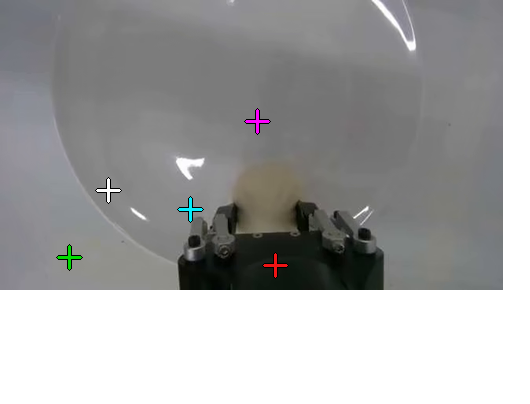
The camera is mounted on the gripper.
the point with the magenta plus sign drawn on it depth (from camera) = 24.0 cm
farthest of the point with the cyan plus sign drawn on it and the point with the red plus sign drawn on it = the point with the cyan plus sign drawn on it
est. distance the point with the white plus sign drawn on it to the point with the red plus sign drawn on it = 17.3 cm
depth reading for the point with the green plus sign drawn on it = 23.5 cm
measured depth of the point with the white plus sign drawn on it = 23.0 cm
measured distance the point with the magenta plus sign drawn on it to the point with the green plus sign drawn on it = 21.3 cm
